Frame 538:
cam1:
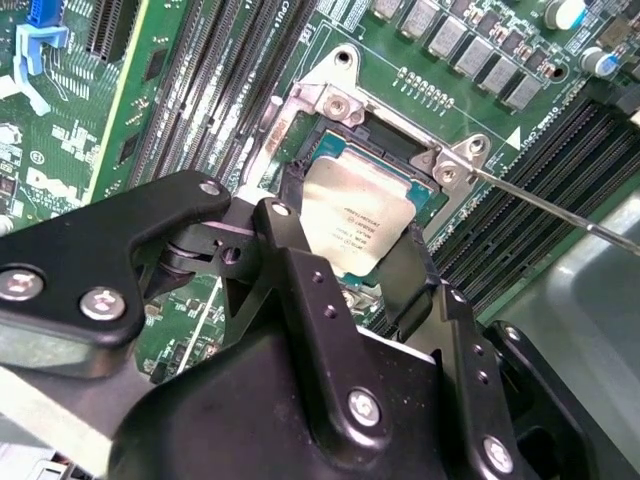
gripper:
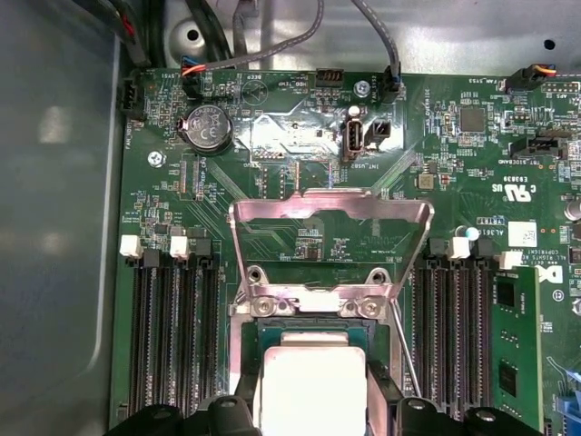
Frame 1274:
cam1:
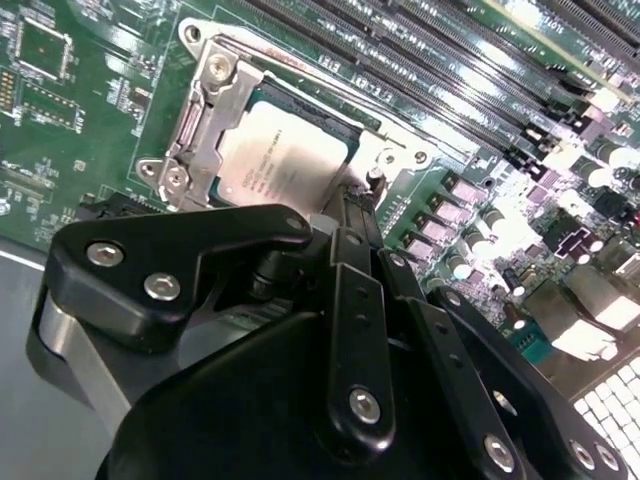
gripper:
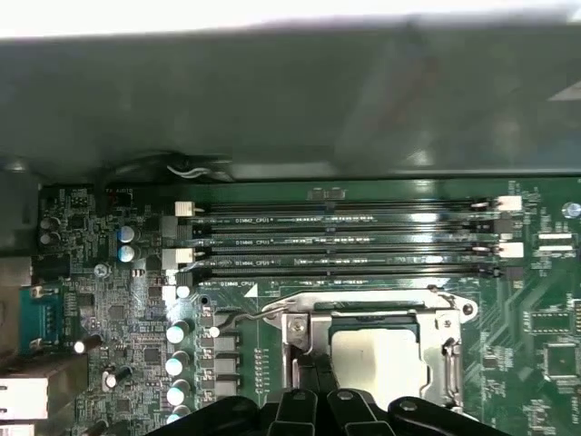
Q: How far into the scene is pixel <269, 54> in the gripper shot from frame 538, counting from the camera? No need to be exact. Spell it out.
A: fifteen centimetres
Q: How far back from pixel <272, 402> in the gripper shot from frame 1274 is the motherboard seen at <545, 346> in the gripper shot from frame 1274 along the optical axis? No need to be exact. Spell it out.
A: six centimetres
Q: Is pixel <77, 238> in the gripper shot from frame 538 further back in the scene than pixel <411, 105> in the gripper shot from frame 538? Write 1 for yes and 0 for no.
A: 0
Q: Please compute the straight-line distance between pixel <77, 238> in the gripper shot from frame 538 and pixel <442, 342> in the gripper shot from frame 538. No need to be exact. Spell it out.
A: sixteen centimetres
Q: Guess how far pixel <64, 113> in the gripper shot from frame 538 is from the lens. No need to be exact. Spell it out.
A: thirteen centimetres
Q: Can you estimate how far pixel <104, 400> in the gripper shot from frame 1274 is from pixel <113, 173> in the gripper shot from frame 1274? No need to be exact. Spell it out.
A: eleven centimetres
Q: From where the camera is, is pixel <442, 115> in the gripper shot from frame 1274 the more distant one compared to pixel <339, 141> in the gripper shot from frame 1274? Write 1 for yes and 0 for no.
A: 0
